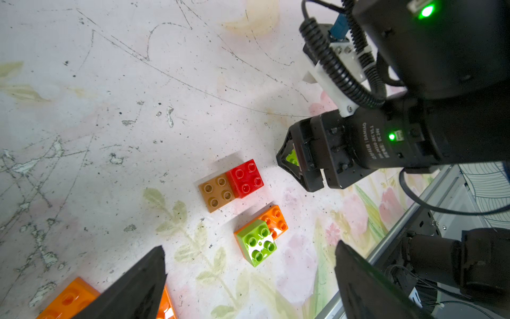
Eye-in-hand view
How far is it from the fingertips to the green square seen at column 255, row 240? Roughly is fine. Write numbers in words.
Ninety-six millimetres.
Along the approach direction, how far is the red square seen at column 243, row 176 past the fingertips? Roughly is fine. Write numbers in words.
One hundred four millimetres.
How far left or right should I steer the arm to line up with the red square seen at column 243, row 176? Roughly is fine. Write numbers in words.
Nine millimetres left.
